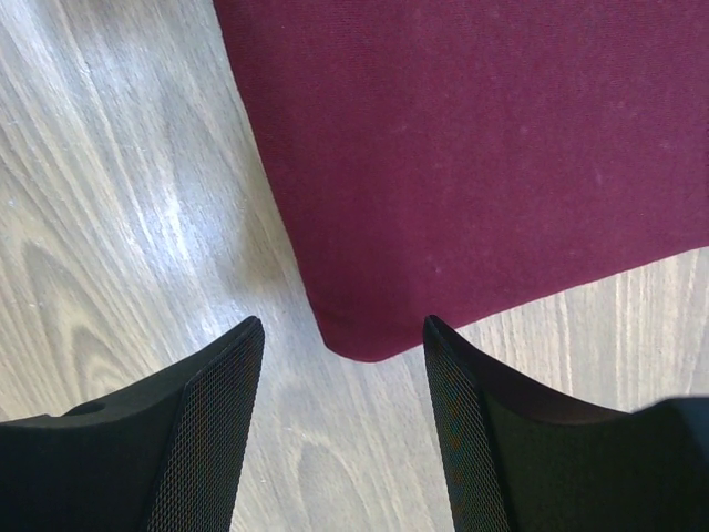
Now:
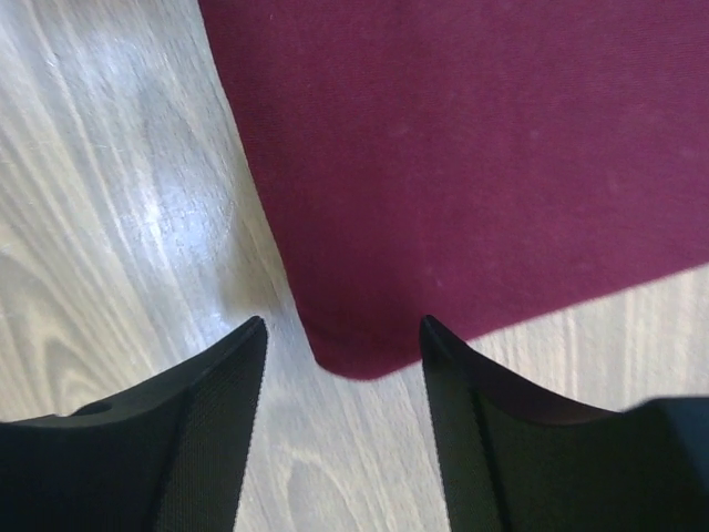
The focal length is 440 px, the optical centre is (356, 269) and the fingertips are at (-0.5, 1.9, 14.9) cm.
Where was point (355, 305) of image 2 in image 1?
[360, 291]
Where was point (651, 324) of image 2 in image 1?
[640, 308]
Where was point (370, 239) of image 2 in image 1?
[373, 229]
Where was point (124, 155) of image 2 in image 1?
[147, 154]
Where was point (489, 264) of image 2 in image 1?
[484, 251]
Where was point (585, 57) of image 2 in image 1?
[568, 58]
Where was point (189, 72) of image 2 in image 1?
[207, 78]
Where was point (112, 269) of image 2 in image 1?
[135, 261]
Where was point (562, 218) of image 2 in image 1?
[551, 208]
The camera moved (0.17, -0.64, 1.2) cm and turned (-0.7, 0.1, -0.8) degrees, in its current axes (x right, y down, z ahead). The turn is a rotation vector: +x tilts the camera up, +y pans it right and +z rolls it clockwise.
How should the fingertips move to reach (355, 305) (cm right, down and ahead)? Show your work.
Match in image 1: (360, 291)
Lens distortion: small
Without the rotation = (360, 291) rotated by (0.7, -0.1, 0.8) degrees = (359, 286)
Parallax in y = 286 - 305 = -19 px
Pixels from centre = 286 - 269 = 17 px
Depth = (focal length * move down - pixels from centre * move ahead) / parallax = (440 * (-0.64) - 17 * 1.2) / (-19) = (-281.6 - 20.4) / (-19) = -302 / (-19) = 15.9 cm
Right of the camera = (x - centre x) * depth / focal length = (355 - 356) * 15.9 / 440 = 0.0 cm
Down from the camera = (y - centre y) * depth / focal length = (305 - 269) * 15.9 / 440 = 1.3 cm
From the fingertips = (right, down, depth) - fingertips = (0.0, 1.3, 15.9) - (-0.5, 1.9, 14.9) = (0.5, -0.6, 1.0) cm
Would closing now pinch that exact spot? maybe
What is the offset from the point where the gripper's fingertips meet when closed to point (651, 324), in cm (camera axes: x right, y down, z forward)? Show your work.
Match in image 1: (640, 308)
Lens distortion: small
Without the rotation = (640, 308) rotated by (0.7, -0.1, 0.8) degrees = (638, 306)
Parallax in y = 306 - 324 = -18 px
Pixels from centre = 306 - 269 = 37 px
Depth = (focal length * move down - pixels from centre * move ahead) / parallax = (440 * (-0.64) - 37 * 1.2) / (-18) = (-281.6 - 44.4) / (-18) = -326 / (-18) = 18.1 cm
Right of the camera: about 12.3 cm
Down from the camera: about 2.3 cm
From the fingertips = (right, down, depth) - fingertips = (12.3, 2.3, 18.1) - (-0.5, 1.9, 14.9) = (12.8, 0.4, 3.2) cm
Would closing now pinch that exact spot? no
